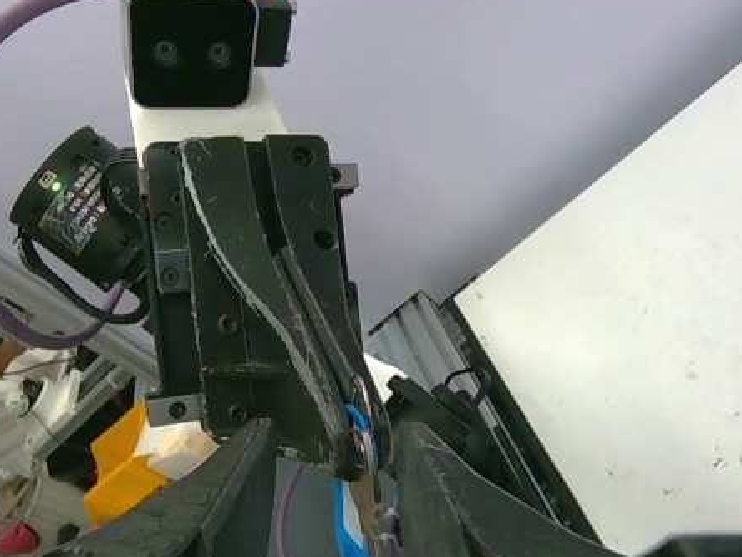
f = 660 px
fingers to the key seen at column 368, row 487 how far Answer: 2.5 centimeters.
